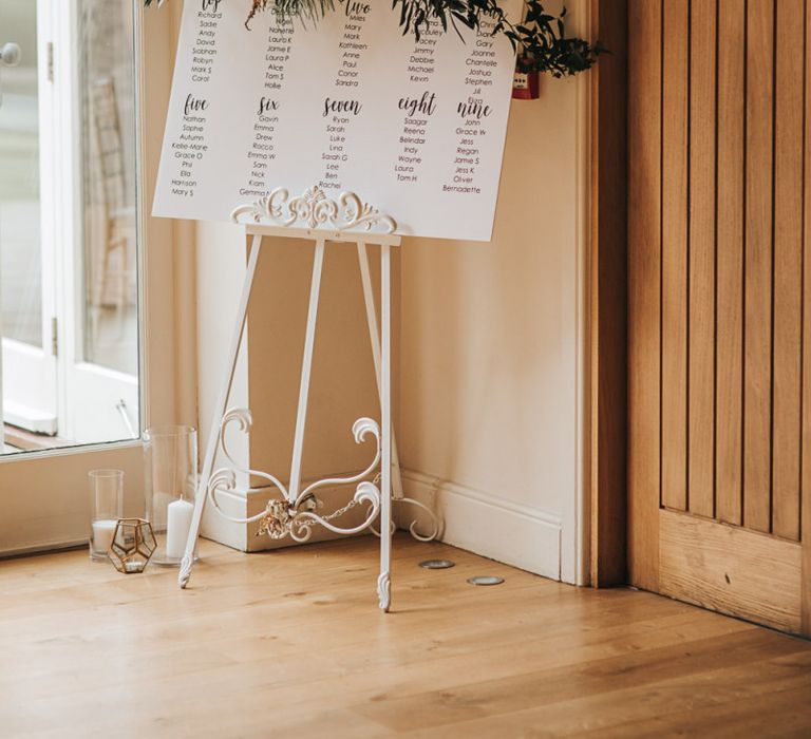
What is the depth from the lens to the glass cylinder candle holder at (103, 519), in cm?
547.8
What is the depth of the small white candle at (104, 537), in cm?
548.1
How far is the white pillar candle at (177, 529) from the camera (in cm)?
544.6
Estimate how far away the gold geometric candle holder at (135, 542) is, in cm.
540.8
